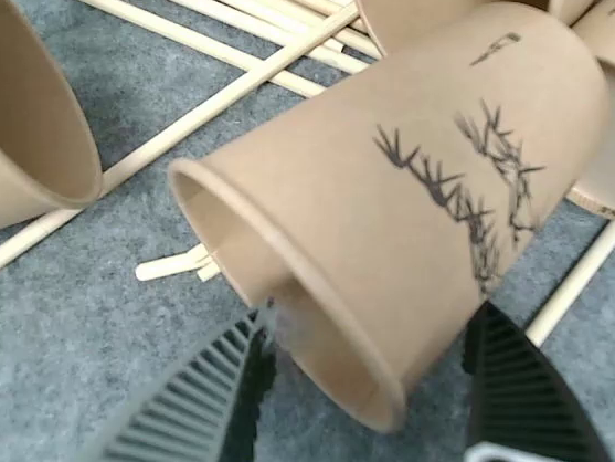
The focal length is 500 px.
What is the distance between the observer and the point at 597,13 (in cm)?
13.0

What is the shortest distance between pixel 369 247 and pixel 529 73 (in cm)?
5.9

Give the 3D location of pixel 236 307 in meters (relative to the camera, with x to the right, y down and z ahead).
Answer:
(-0.022, 0.024, 0.157)

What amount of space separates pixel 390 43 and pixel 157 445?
15.3 cm

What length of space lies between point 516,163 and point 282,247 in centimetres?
5.5

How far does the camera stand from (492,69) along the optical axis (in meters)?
0.108

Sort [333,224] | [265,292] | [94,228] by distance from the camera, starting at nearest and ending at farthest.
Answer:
[333,224], [265,292], [94,228]

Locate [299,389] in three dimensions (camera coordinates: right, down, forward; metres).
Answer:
(-0.002, 0.048, 0.151)

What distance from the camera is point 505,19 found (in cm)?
12.0

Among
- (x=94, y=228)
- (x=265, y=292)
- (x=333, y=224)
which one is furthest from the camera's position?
(x=94, y=228)

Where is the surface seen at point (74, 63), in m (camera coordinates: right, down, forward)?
(-0.082, -0.059, 0.178)

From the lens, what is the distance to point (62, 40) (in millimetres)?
181

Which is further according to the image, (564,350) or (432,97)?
(564,350)

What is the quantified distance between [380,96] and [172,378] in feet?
0.225

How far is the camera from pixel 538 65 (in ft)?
0.365

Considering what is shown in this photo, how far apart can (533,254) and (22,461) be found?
0.171 m

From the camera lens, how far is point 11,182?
0.112 meters

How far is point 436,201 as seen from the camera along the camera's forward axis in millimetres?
93

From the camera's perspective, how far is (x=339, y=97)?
0.101 metres

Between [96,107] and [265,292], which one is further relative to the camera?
[96,107]

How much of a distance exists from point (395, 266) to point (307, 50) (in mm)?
120

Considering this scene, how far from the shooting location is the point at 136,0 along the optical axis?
7.33 inches

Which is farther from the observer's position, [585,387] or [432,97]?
[585,387]
